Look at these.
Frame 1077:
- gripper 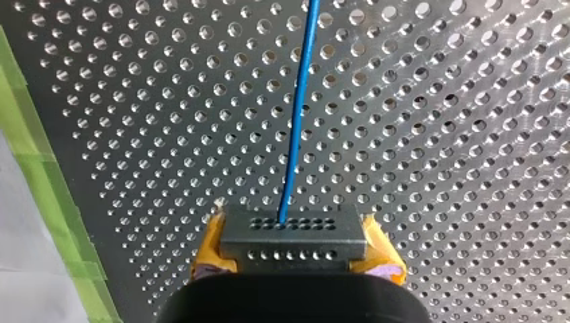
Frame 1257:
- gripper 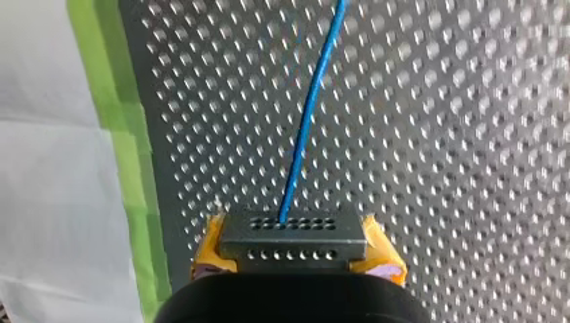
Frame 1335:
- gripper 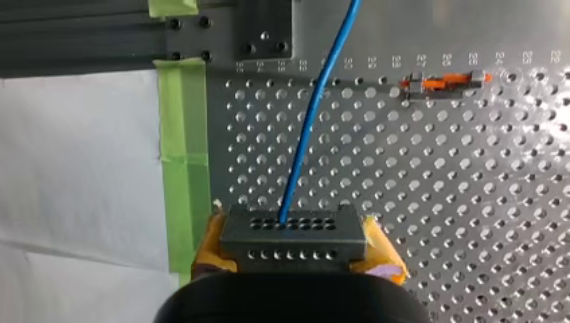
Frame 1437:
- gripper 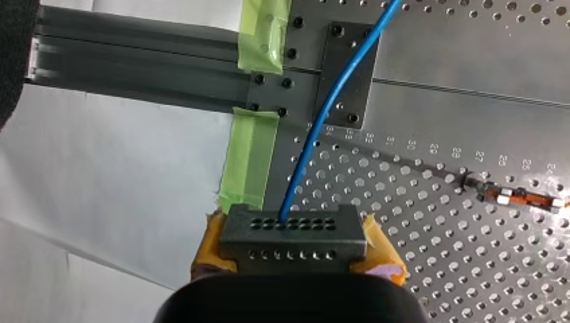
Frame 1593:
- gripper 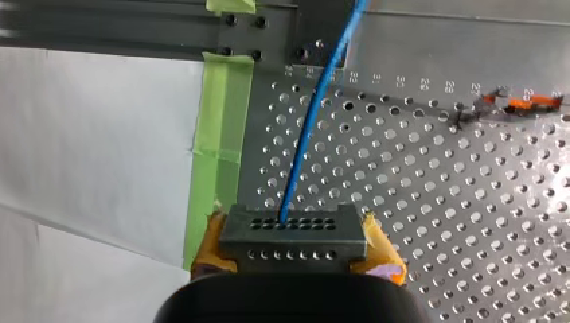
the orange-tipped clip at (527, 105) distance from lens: 0.185 m
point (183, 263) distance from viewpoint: 0.414 m
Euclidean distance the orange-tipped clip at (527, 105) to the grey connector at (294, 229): 0.136 m
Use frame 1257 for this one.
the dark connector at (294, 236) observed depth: 0.112 m
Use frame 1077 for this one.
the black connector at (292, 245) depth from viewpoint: 0.111 m
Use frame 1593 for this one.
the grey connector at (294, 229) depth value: 0.117 m
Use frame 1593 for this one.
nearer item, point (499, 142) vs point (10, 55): point (499, 142)
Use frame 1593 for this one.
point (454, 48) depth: 0.336 m
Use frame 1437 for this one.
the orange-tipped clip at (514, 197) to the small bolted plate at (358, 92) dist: 0.201 m
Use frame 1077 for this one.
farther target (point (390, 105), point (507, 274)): point (507, 274)
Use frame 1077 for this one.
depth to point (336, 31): 0.262 m
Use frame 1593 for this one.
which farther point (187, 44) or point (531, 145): point (187, 44)
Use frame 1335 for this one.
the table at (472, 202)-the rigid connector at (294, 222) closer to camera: the rigid connector
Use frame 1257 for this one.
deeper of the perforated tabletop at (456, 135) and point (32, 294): point (32, 294)
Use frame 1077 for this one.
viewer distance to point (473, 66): 0.263 m
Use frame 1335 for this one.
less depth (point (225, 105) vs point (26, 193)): point (225, 105)
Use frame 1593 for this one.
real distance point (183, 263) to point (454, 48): 0.321 m
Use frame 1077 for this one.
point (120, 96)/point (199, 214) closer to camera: point (120, 96)
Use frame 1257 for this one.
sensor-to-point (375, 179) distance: 0.354 m
